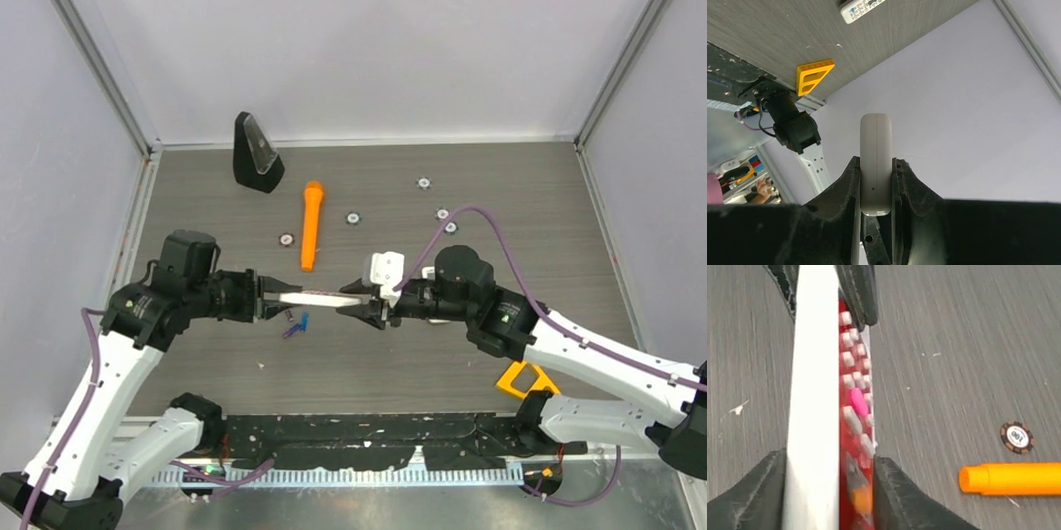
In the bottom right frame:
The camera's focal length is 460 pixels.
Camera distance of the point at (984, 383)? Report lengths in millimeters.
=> 558 mm
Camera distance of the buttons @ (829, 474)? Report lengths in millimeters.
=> 128 mm
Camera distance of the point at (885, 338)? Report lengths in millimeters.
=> 547 mm
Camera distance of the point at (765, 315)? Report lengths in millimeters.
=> 509 mm
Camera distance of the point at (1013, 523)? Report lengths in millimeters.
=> 470 mm
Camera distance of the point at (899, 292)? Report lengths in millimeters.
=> 595 mm
